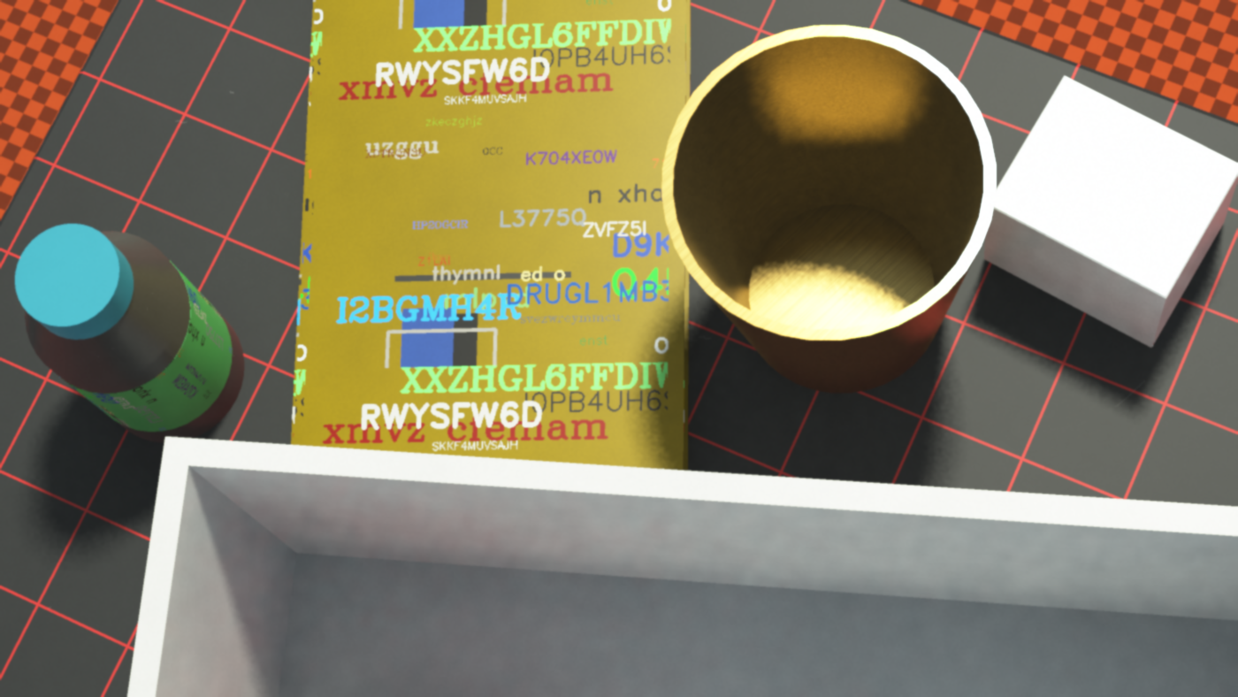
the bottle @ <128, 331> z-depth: 0.713 metres
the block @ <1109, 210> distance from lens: 0.720 metres
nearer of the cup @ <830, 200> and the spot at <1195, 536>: the spot at <1195, 536>
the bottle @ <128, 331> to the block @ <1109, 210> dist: 0.281 metres
